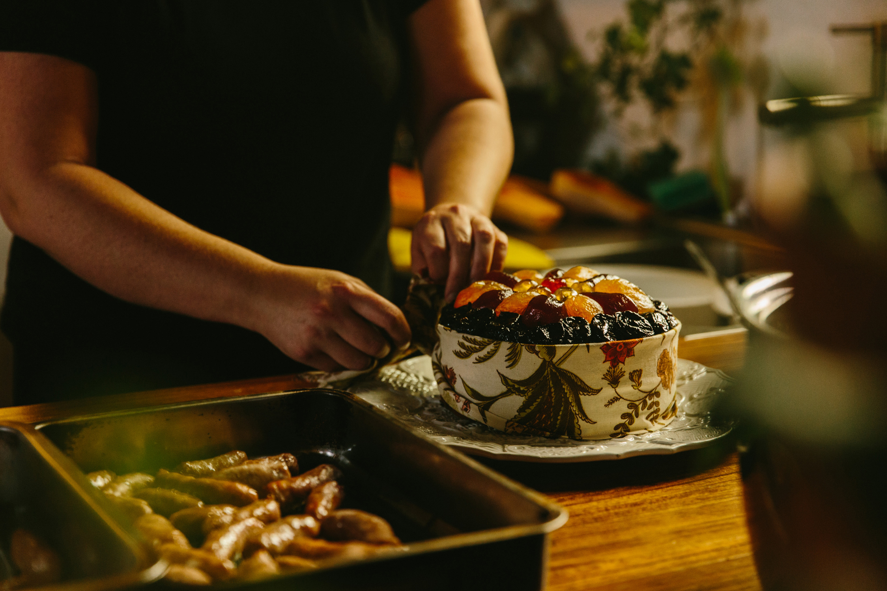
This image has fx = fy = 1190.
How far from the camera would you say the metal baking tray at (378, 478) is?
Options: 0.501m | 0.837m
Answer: 0.837m
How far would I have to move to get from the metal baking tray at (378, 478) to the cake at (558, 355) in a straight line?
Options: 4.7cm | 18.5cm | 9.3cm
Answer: 18.5cm
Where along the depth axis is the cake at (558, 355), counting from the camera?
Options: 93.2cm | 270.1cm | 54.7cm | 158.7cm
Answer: 93.2cm
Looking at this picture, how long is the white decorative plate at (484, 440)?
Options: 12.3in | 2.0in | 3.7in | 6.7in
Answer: 12.3in
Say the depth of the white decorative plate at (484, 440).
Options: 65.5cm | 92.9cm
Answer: 92.9cm
